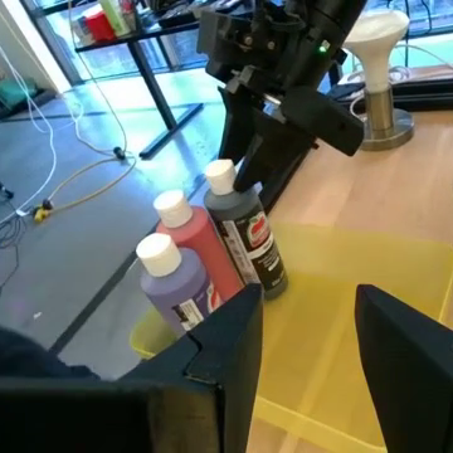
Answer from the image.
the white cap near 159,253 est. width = 2.6cm.
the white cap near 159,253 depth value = 29.3cm.
